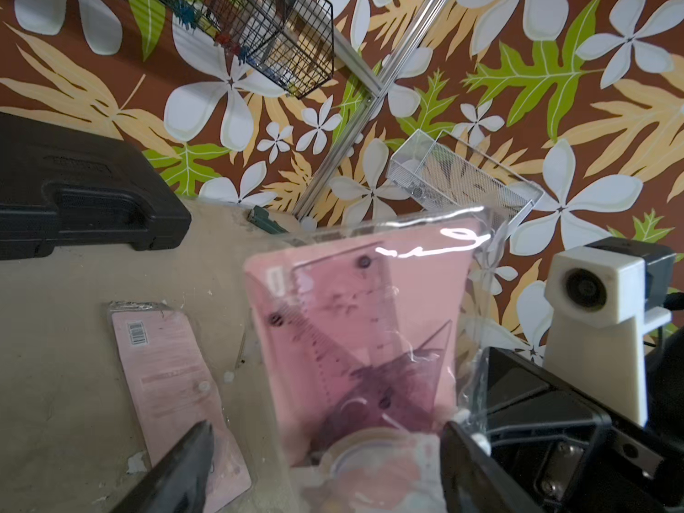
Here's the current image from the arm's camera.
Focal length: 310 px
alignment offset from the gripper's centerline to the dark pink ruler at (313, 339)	Left: 0.5cm, then up: 2.4cm.
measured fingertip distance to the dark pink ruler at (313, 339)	2.9cm.
